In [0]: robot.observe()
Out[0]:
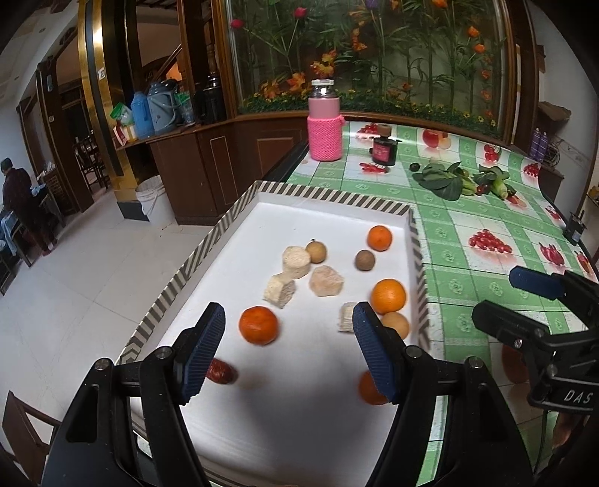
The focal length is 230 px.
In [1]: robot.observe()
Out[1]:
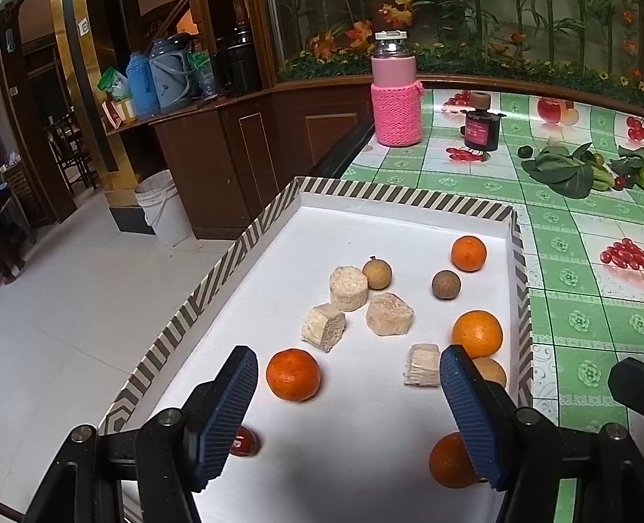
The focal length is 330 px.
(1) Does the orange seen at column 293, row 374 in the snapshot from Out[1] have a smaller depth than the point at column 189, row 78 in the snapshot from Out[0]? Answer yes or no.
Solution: Yes
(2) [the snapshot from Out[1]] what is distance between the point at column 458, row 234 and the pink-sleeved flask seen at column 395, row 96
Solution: Approximately 26.1 centimeters
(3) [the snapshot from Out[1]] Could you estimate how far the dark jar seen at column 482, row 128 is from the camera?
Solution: Approximately 42.9 centimeters
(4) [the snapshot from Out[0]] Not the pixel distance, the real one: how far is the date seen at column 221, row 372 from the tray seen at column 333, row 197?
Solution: Approximately 24.9 centimeters
